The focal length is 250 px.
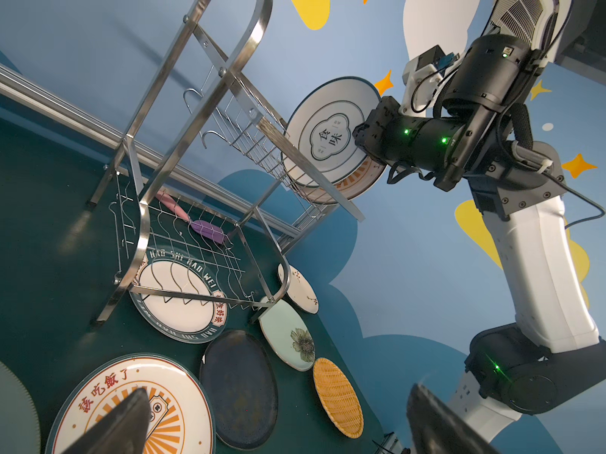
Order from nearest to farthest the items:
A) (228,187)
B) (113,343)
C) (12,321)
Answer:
(12,321), (113,343), (228,187)

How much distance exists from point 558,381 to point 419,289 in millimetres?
508

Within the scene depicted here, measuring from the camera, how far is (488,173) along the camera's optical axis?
293 mm

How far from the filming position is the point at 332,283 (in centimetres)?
96.1

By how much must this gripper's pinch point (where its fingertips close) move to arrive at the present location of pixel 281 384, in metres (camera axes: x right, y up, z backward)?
(-0.036, -0.249, -0.415)

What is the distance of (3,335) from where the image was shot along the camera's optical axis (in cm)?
22.9

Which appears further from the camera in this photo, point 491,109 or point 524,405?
point 524,405

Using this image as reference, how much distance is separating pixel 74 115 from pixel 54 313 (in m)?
0.325

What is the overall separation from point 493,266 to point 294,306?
1.863ft

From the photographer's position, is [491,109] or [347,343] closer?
[491,109]

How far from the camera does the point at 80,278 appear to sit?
0.327 m

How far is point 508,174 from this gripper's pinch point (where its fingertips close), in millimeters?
312

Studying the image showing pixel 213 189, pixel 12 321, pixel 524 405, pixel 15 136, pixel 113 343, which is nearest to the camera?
pixel 12 321

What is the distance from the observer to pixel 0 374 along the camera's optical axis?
0.198 m

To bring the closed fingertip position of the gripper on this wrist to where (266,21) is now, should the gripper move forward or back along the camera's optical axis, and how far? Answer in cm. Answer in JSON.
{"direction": "forward", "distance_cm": 17.7}

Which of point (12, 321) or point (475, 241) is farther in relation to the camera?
point (475, 241)

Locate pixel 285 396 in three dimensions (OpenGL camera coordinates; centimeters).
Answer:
(-3.7, -32.4, -49.0)

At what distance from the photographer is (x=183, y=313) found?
1.380ft

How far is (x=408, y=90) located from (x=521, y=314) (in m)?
0.306

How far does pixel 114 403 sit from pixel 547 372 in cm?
51.7

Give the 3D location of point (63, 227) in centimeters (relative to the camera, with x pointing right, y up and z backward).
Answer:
(-36.8, -0.1, -35.7)

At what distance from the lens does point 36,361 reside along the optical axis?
0.236 metres

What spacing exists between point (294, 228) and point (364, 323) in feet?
1.360

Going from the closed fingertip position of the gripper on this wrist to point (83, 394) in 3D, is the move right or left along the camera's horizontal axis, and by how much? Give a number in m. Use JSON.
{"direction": "left", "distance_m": 0.228}

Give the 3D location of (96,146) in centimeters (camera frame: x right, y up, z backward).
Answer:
(-42.4, 15.3, -49.5)

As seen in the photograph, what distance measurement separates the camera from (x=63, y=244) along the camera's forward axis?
1.115 ft

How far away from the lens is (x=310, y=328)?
77.1 centimetres
